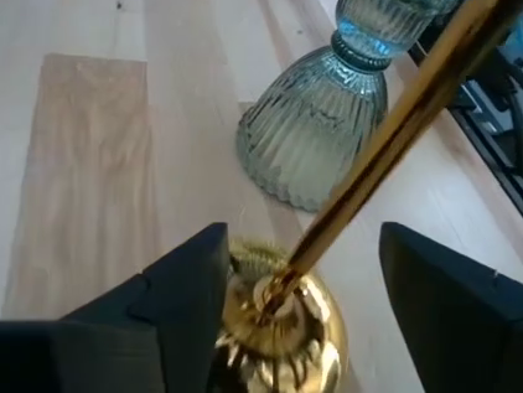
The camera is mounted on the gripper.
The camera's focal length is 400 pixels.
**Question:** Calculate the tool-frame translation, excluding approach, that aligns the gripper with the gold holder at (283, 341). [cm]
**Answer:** 0.6 left, then 3.9 down

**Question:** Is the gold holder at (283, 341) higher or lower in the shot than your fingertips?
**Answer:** lower

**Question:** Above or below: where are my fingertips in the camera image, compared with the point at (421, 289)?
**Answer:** above

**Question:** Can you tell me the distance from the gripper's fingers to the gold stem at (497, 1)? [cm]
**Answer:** 7.8

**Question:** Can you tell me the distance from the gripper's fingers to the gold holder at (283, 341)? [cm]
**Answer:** 4.0

